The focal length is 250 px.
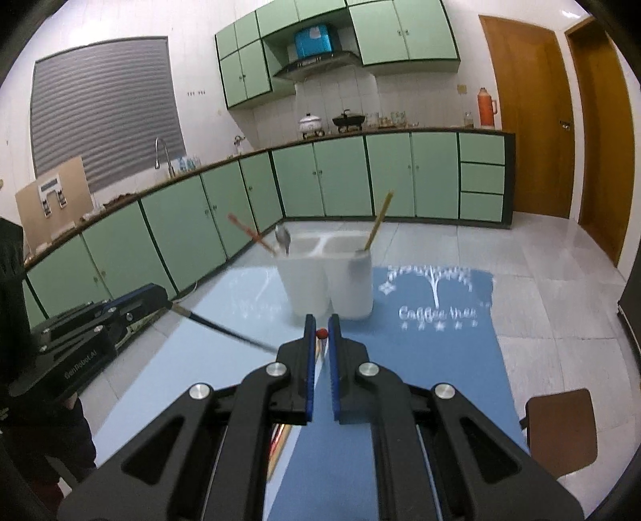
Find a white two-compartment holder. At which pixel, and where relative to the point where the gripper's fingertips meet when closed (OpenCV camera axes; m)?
(329, 280), offset (0.010, -0.009, 0.239)

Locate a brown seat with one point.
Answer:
(561,429)

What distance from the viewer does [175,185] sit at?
1341 millimetres

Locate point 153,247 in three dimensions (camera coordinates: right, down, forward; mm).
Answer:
(-1053, -89, 1275)

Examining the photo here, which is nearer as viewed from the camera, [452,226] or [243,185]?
[452,226]

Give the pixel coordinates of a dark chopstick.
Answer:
(224,330)

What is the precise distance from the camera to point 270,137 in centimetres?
263.2

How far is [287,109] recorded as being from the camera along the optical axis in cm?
236.2

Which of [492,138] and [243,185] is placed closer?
[492,138]

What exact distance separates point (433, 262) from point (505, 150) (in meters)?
1.044

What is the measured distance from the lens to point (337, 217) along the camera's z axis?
7.325ft

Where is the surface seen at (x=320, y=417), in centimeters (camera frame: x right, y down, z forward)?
(-0.2, 18.5, 25.2)

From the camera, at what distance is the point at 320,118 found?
6.779 ft

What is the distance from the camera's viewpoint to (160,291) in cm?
15.8

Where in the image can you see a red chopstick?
(250, 235)

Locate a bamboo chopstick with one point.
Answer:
[379,221]

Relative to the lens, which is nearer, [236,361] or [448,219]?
[236,361]

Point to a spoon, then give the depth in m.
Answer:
(282,238), 0.404 m

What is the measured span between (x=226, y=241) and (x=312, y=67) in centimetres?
172.2

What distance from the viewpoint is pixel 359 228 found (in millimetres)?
2001

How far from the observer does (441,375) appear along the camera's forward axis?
10.46 inches

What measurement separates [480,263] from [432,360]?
1.281 meters

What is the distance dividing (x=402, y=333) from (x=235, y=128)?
278.6 centimetres
